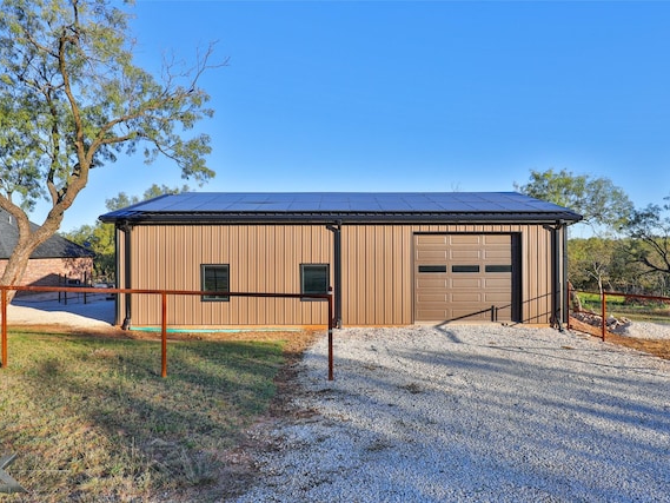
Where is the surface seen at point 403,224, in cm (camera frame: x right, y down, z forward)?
(164, -65, 922)

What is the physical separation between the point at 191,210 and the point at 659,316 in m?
16.8

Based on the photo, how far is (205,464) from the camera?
2.94 metres

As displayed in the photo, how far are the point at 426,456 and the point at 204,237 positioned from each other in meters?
7.66

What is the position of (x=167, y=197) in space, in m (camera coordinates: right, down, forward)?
(-5.18, -1.69, 12.28)

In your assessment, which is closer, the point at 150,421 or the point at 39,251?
the point at 150,421

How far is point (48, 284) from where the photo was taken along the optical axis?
2052 cm

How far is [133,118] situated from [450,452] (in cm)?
1041

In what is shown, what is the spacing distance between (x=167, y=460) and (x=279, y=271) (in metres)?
6.43

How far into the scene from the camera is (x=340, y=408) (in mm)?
4184

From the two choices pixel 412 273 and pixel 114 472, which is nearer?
pixel 114 472

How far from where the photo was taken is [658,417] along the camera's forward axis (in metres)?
3.86

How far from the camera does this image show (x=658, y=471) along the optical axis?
281 cm

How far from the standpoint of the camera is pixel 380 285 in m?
9.23

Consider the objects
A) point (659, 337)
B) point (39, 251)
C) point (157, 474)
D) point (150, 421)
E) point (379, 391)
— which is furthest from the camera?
point (39, 251)

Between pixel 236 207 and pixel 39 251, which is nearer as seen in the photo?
pixel 236 207

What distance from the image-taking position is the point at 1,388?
4.69m

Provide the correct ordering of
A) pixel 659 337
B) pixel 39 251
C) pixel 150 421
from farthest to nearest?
pixel 39 251
pixel 659 337
pixel 150 421

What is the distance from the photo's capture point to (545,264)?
30.0 ft

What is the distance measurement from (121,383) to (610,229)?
84.1 feet

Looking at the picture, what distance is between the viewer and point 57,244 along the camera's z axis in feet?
73.1

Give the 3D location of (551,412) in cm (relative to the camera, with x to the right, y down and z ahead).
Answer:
(227, 169, 398)

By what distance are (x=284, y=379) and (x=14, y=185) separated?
8.99m
